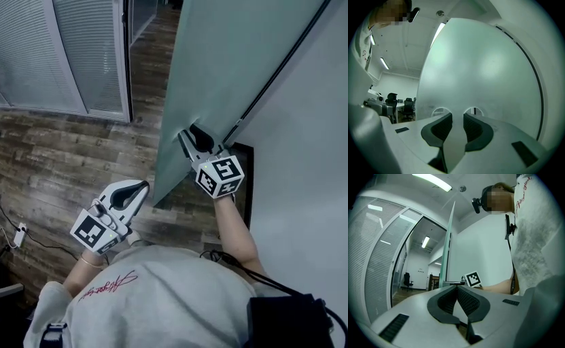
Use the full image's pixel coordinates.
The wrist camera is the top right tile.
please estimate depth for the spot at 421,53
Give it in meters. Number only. 2.22
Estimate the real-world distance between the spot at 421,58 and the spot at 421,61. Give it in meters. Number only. 0.25
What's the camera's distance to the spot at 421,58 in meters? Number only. 2.48
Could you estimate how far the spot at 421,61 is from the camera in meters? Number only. 2.68
